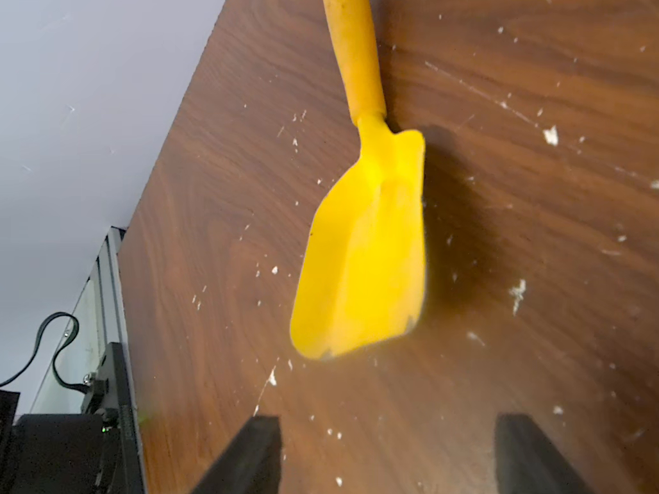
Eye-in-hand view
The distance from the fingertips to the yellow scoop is 8 cm.
